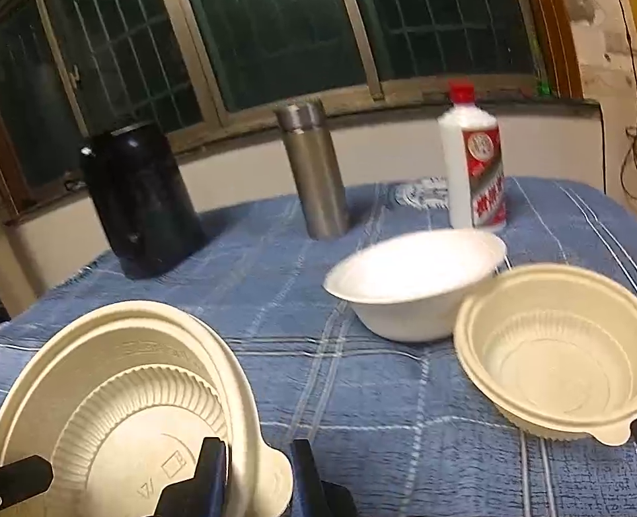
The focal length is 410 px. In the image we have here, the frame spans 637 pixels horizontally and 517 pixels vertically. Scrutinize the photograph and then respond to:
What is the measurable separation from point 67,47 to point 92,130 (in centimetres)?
47.3

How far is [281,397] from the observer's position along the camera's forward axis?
286mm

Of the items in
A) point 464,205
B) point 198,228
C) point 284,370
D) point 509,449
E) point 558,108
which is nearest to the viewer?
point 509,449

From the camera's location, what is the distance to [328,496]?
0.275 feet

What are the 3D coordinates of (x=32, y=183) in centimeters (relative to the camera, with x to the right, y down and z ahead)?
(-155.2, -50.8, 185.1)

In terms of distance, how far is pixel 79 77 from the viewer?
157.6 centimetres

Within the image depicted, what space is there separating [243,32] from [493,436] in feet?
5.227

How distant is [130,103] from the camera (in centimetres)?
169.2

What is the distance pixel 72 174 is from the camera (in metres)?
1.754

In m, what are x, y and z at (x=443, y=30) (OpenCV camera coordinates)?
(0.490, -0.874, 1.309)

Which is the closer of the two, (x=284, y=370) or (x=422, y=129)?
(x=284, y=370)

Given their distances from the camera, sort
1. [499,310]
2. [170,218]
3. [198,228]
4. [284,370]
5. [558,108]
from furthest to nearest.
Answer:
[558,108]
[198,228]
[170,218]
[284,370]
[499,310]

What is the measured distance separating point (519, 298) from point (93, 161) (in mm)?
517

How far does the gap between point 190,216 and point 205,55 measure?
1.132 m

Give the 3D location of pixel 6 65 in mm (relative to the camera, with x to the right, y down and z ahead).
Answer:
(-1579, -1189, 1555)

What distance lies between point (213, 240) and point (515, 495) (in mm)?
579

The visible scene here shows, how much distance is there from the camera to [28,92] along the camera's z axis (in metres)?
1.617

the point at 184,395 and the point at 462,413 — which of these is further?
the point at 462,413

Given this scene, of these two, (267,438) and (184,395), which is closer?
(184,395)

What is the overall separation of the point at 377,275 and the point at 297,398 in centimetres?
14.2

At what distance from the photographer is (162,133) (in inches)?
23.16

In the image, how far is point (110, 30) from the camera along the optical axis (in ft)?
5.002

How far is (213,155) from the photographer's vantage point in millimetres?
1499
